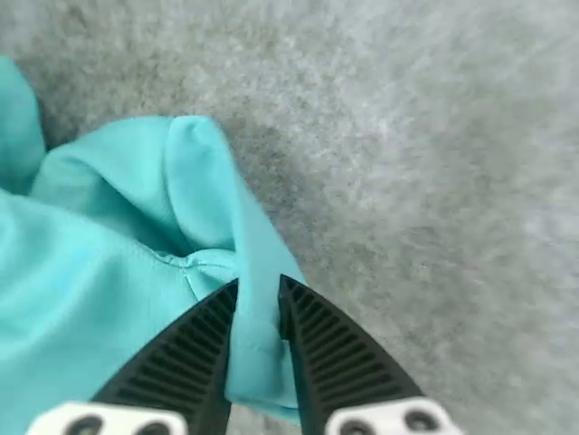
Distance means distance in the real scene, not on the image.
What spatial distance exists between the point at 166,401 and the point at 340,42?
0.152 meters

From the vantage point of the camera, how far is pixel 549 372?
217mm

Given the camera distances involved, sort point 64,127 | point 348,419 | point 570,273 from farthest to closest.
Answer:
point 570,273 → point 64,127 → point 348,419

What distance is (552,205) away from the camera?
0.205m

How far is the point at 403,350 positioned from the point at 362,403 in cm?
13.0

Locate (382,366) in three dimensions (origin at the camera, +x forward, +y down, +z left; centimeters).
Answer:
(9.0, 3.3, -2.1)

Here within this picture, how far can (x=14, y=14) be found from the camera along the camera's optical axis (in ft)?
0.517

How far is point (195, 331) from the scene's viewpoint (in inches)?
4.00

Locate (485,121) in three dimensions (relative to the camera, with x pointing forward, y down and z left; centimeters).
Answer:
(19.2, -4.3, -9.3)

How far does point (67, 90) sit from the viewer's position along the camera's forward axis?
16.4 cm

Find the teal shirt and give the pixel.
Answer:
(137,273)

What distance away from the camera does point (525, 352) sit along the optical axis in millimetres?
213

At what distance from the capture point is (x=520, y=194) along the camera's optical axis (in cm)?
20.1

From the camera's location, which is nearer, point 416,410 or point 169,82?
point 416,410

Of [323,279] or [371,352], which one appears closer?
[371,352]

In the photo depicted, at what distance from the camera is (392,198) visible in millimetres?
189

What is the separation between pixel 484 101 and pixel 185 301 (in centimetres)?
15.9

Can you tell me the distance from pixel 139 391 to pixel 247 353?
1.25 inches
